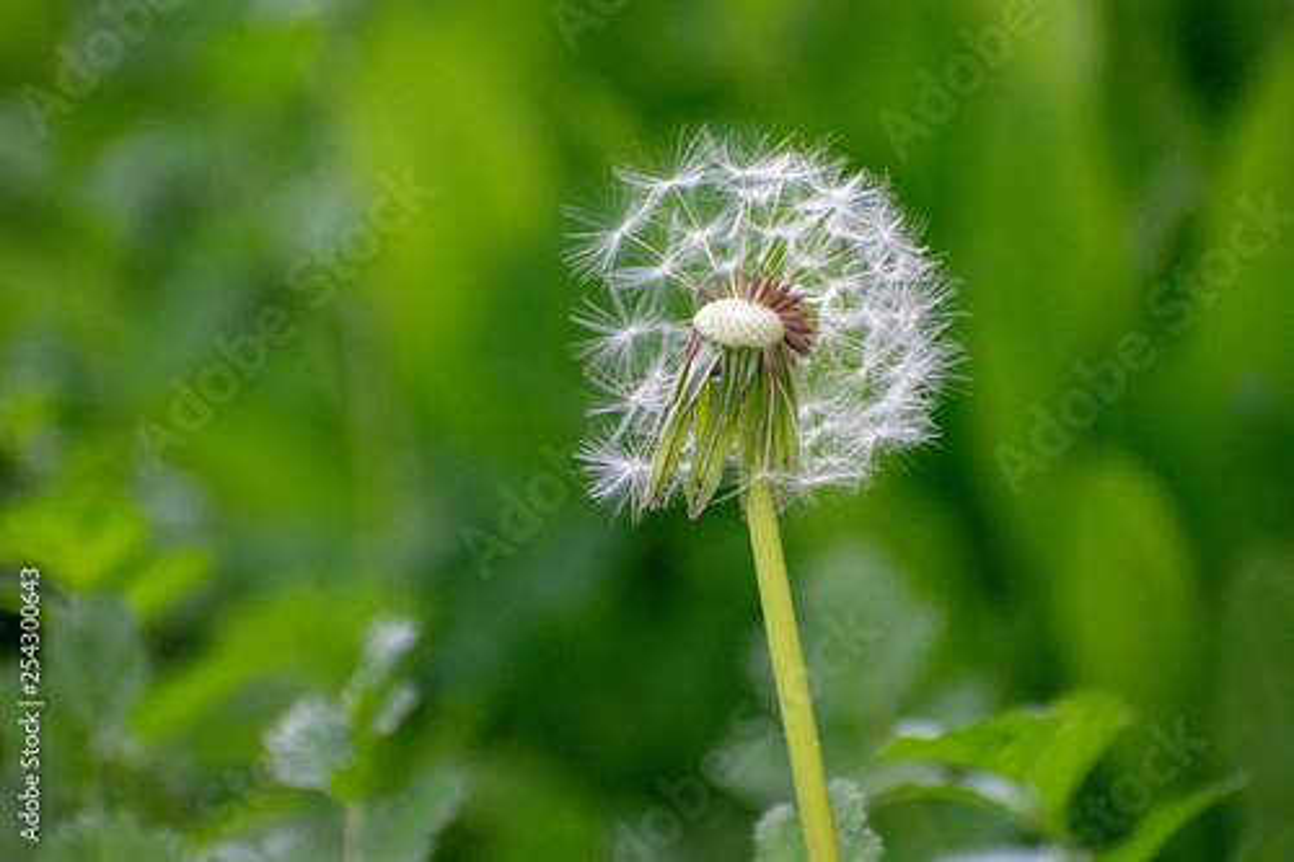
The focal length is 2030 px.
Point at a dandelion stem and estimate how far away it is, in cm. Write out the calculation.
Pixel: (790, 676)
Edges: (756, 482), (824, 860)
Apparent size = sqrt((824 - 756)^2 + (860 - 482)^2) = 384 px
True size ≈ 4.3 cm
Depth = focal length * true size / apparent size = 2030 * 4.3 / 384 = 22.7 cm
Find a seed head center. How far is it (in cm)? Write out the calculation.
Pixel: (738, 324)
Edges: (692, 319), (785, 330)
Apparent size = sqrt((785 - 692)^2 + (330 - 319)^2) = 94 px
True size ≈ 1.1 cm
Depth = focal length * true size / apparent size = 2030 * 1.1 / 94 = 23.8 cm
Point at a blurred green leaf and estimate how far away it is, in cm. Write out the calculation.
Pixel: (1127, 586)
Edges: (1101, 459), (1150, 715)
Apparent size = sqrt((1150 - 1101)^2 + (715 - 459)^2) = 261 px
True size ≈ 5.0 cm
Depth = focal length * true size / apparent size = 2030 * 5.0 / 261 = 38.9 cm
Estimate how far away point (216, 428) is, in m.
0.546
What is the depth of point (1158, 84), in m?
0.498
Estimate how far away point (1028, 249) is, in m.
0.445
